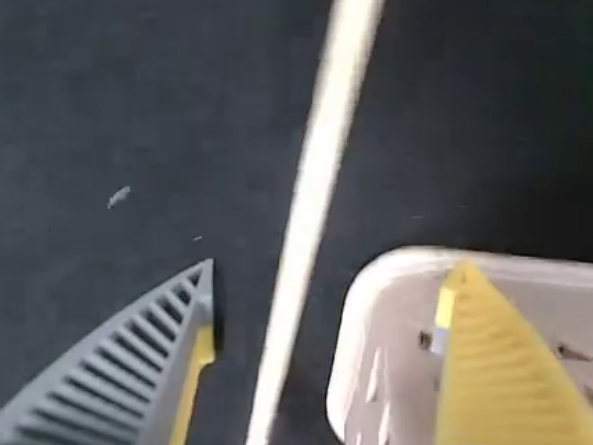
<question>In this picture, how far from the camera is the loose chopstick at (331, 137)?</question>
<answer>16.2 cm</answer>
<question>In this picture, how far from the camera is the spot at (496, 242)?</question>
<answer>17.9 cm</answer>
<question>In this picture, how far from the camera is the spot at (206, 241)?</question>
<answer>17.4 cm</answer>
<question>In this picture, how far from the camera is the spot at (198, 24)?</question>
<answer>14.6 cm</answer>
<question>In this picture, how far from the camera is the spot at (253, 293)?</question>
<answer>18.3 cm</answer>
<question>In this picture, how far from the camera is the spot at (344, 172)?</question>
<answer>16.6 cm</answer>
